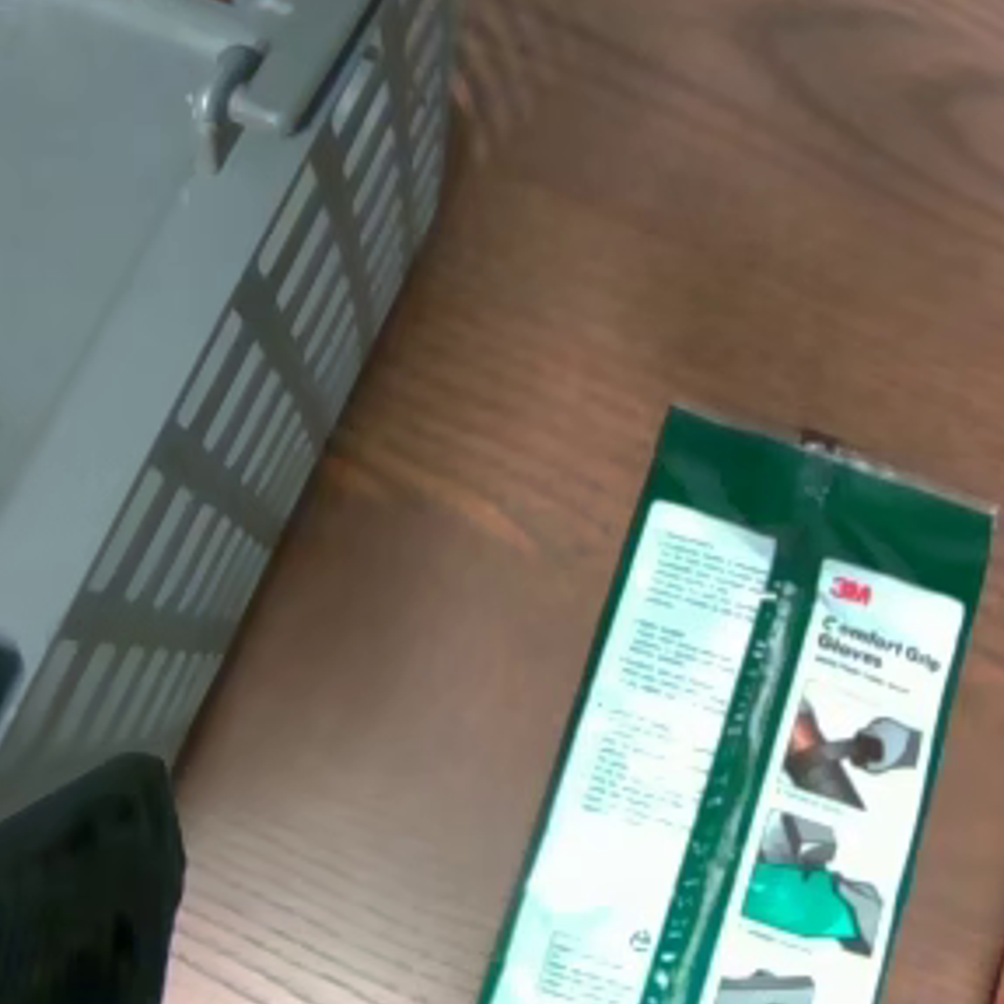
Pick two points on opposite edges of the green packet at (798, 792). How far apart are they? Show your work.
Physical size ≈ 13.5 cm
Endpoints: (576, 721), (922, 832)
Apparent size = sqrt((922 - 576)^2 + (832 - 721)^2) = 363 px
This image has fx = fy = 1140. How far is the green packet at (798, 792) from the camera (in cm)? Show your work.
Distance from the camera = focal length * physical size / apparent size = 1140 * 13.5 / 363 = 42.4 cm
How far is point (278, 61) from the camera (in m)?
0.190
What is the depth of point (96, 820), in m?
0.085
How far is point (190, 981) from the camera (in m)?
0.393
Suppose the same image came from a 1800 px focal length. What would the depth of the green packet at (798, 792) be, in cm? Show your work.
Distance from the camera = focal length * physical size / apparent size = 1800 * 13.5 / 363 = 66.9 cm
